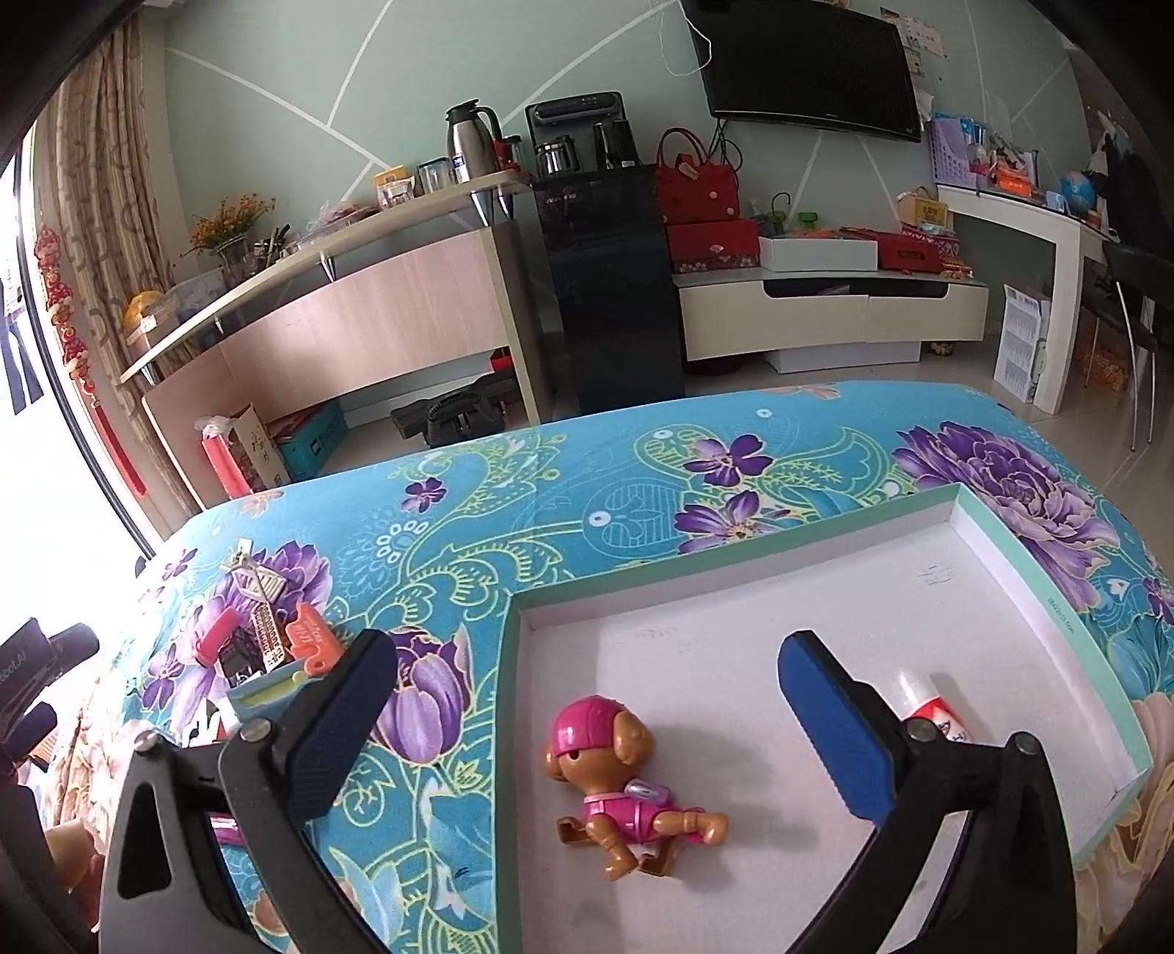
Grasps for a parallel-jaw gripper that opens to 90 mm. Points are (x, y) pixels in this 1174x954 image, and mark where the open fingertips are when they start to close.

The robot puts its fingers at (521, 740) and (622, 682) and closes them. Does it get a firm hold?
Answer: No

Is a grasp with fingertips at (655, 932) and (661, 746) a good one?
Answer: No

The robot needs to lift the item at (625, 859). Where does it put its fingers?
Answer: [[561, 833], [693, 757]]

